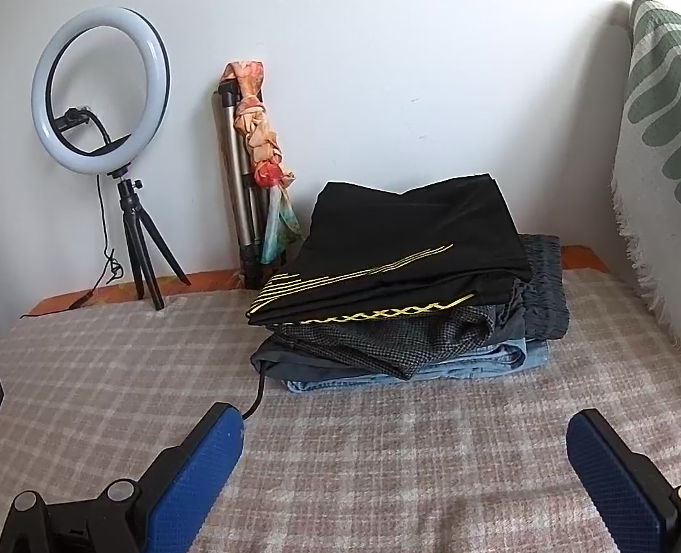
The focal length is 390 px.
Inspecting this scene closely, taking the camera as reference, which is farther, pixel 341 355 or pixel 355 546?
pixel 341 355

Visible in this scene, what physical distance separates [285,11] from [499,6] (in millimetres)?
289

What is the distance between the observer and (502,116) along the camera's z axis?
1.584 feet

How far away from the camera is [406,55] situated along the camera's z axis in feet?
1.522

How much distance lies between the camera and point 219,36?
1.548 ft

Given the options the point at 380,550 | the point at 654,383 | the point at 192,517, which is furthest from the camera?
the point at 654,383

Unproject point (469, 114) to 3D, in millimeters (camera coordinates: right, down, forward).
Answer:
(171, -228, 491)

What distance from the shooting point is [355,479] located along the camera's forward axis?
276mm

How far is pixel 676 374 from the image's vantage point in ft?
0.906

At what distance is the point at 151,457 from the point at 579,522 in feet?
1.216

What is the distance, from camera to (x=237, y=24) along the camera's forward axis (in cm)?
46.2

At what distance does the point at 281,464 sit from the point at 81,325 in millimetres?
491

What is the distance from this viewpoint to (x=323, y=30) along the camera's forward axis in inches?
18.06

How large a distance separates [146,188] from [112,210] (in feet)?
0.330

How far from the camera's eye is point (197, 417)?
36.0 cm

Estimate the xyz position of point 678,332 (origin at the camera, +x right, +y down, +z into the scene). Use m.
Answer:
(0.378, 0.059, 0.318)

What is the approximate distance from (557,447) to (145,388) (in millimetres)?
433

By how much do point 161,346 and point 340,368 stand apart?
274mm

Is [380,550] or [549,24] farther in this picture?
[549,24]

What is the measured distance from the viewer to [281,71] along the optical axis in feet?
1.619

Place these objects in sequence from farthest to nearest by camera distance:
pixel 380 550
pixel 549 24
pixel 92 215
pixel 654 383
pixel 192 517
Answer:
pixel 92 215 > pixel 549 24 > pixel 654 383 > pixel 380 550 > pixel 192 517

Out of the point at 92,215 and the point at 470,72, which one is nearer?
the point at 470,72

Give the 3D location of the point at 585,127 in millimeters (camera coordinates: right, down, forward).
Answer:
(350, -229, 463)
